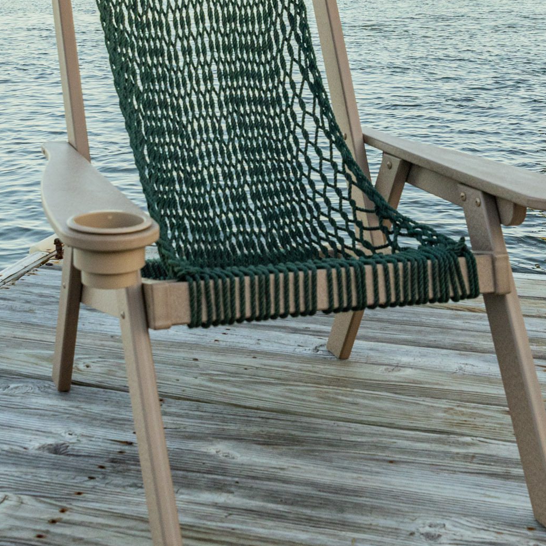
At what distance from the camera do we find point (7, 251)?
4.80m

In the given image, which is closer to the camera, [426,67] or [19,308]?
[19,308]

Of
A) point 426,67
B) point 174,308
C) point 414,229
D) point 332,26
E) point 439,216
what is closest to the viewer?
point 174,308

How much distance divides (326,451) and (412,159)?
1.90 feet

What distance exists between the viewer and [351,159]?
181 cm

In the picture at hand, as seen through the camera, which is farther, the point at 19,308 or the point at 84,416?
the point at 19,308

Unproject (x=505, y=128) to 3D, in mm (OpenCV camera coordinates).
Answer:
(2200, -1384, 8257)

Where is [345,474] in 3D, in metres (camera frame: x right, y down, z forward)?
(0.13, 0.36, 1.62)

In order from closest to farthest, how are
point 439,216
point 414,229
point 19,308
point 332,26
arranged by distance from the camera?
point 414,229
point 332,26
point 19,308
point 439,216

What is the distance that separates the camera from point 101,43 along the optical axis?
18.1 metres

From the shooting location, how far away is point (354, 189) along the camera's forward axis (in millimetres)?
1823

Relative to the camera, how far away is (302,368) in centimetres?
206

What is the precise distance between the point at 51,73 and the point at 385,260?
11934 millimetres

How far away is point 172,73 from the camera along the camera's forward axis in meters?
1.84

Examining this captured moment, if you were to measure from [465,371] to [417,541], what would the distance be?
0.69m

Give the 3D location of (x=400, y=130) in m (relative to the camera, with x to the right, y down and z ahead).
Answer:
(1.25, -1.39, 8.44)

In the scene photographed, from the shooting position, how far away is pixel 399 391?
1.95 meters

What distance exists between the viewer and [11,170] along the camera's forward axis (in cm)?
665

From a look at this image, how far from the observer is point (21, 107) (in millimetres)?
9682

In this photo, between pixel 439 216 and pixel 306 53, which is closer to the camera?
pixel 306 53

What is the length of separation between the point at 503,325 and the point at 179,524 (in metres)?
0.61

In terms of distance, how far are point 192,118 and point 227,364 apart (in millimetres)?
600

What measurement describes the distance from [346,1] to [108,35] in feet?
101
